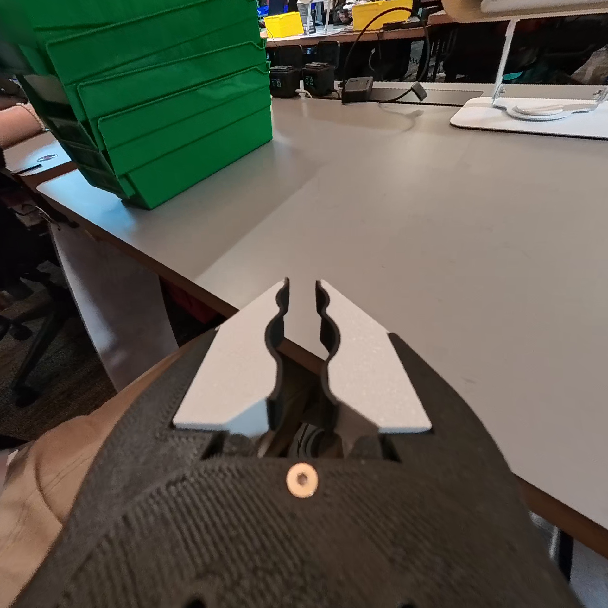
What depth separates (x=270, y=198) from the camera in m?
0.327

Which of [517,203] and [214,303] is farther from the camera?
[517,203]

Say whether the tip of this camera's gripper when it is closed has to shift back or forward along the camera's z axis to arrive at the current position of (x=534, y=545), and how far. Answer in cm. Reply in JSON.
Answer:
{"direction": "back", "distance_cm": 10.8}

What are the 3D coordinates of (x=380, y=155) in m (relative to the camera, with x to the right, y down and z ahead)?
(0.113, -0.221, 0.379)

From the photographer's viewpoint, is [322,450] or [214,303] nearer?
[322,450]

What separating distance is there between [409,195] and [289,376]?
0.244m

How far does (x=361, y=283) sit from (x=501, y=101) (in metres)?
0.505

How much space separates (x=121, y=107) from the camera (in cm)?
26.4

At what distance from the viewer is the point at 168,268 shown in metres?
0.257

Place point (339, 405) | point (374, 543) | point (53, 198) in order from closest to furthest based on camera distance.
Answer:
point (374, 543)
point (339, 405)
point (53, 198)

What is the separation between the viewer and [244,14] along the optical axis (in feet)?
1.069

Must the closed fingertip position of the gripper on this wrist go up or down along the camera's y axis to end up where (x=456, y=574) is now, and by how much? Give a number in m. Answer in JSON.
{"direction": "down", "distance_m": 0.056}

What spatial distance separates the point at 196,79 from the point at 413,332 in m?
0.383

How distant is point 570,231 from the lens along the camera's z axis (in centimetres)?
23.0

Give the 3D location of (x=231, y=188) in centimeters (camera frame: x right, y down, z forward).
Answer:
(-10.1, -16.1, 35.6)

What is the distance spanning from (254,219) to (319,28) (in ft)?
8.228

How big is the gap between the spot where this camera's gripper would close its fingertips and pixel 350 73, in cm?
218.9

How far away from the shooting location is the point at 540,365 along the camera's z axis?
6.17 inches

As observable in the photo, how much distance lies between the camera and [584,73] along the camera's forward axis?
9.259ft

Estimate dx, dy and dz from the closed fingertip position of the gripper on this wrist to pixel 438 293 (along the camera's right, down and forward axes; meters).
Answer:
(0.106, 0.006, 0.049)

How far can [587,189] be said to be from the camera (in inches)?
10.60

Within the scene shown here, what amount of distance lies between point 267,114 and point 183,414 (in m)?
0.496

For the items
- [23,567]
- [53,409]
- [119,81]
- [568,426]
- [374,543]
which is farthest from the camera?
[53,409]

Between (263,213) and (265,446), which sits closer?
(265,446)

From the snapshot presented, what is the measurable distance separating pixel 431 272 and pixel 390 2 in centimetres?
202.5

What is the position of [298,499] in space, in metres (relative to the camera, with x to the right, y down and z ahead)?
(-0.001, 0.036, 0.047)

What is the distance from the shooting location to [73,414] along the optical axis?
36.39 inches
